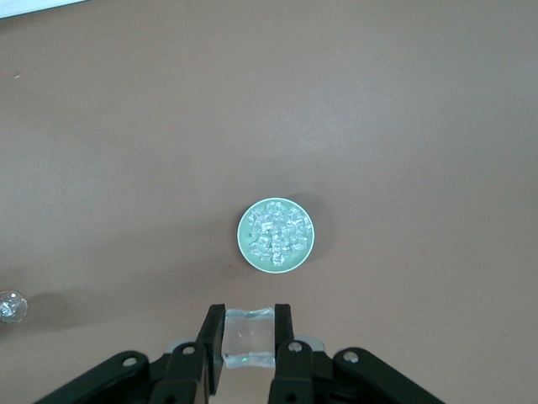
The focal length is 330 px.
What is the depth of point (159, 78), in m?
0.594
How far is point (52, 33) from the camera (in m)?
0.589
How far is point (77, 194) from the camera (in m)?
0.623
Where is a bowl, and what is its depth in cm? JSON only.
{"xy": [277, 236], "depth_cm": 58.7}
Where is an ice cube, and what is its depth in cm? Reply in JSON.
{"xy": [246, 338], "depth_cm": 14.5}
